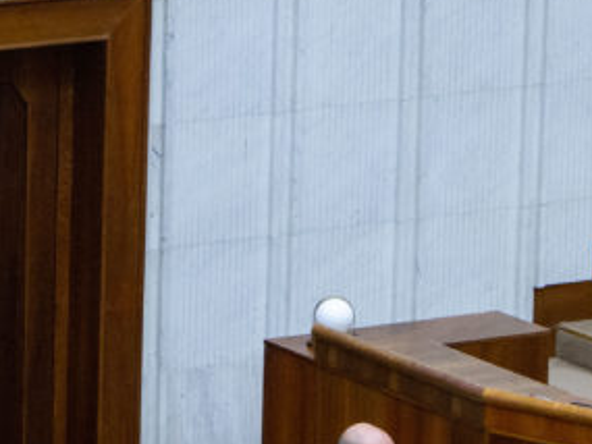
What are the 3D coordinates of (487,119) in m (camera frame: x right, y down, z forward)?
(0.68, -0.36, 16.34)

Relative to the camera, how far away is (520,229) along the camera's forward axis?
54.6 feet

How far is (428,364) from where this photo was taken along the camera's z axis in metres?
12.6

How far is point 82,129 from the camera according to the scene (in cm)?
1521

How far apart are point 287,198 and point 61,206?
0.86 metres

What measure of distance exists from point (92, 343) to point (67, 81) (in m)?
0.87

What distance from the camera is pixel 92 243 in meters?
15.2

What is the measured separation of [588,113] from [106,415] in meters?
2.50

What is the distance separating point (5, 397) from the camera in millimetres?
15329

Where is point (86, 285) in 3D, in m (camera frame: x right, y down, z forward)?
(-0.69, 0.21, 15.28)

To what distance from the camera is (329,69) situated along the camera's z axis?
51.4 ft

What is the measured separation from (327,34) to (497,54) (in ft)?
2.91

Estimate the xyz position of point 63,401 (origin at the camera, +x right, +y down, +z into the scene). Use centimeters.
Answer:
(-78, 60, 1548)

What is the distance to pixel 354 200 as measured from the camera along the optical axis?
15.9 meters

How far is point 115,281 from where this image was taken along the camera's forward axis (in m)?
15.1

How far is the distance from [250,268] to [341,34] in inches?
33.8

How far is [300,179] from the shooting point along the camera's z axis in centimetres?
1570

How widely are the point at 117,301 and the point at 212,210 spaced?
532mm
